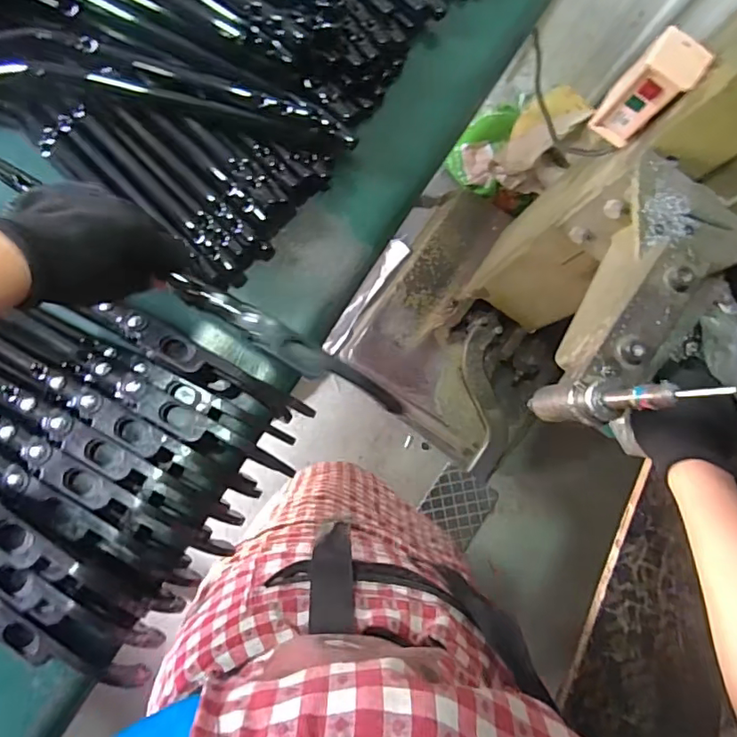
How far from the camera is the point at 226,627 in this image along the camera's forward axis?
0.370m

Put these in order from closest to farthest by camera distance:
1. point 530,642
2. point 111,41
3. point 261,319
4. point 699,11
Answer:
point 261,319, point 111,41, point 699,11, point 530,642

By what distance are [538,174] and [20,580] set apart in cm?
116.0

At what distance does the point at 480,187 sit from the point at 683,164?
81.7 cm

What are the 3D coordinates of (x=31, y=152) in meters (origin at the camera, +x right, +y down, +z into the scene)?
(-0.310, -0.198, 0.495)

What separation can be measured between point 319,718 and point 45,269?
0.292 metres

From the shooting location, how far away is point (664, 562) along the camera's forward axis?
57.2 centimetres

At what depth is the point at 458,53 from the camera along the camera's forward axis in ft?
1.867

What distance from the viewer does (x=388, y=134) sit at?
1.774 feet

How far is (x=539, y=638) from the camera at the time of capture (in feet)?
4.136

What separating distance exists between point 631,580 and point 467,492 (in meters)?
0.561

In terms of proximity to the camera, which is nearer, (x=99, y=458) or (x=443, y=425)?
(x=99, y=458)

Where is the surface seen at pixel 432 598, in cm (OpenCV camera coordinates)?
(4.7, 17.2, 40.2)

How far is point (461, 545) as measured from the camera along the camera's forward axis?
3.646ft

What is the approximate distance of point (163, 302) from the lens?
0.506 meters

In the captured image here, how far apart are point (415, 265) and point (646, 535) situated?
802 millimetres

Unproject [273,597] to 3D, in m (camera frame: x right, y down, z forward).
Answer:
(-0.067, 0.163, 0.383)

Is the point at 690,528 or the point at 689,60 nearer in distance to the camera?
the point at 690,528

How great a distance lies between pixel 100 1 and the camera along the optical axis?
1.494 ft

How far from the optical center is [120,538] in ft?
1.445

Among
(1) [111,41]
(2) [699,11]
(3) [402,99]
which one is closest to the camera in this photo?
(1) [111,41]

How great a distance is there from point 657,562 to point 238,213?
0.554 m

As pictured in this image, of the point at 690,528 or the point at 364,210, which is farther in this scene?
the point at 364,210
